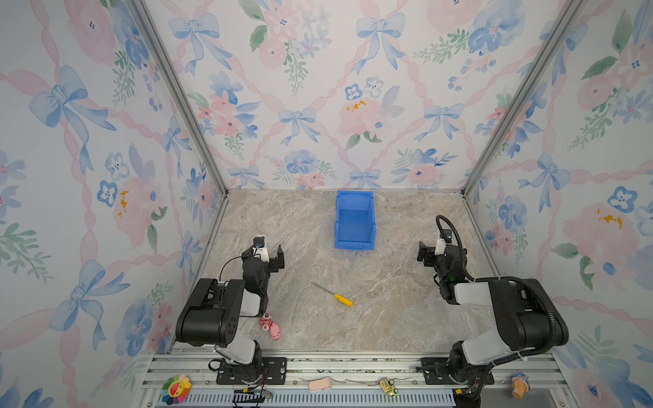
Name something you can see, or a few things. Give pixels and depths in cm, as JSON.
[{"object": "pink eraser block", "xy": [316, 385], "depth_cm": 71.8}, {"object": "orange blue toy figure", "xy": [520, 383], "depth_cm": 71.1}, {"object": "green yellow small toy", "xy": [387, 385], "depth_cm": 71.1}]
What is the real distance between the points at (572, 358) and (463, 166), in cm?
76.8
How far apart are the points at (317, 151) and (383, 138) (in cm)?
28.1
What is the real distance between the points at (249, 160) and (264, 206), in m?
0.214
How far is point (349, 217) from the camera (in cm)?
113.3
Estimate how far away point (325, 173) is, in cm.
118.7
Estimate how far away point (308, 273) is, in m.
0.960
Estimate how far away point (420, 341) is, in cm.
81.3
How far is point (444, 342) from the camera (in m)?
0.811
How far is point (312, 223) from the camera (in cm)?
111.0
